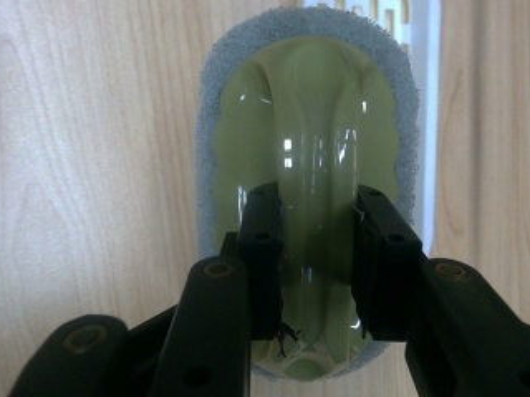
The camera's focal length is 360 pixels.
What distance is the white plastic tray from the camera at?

~7.7 inches

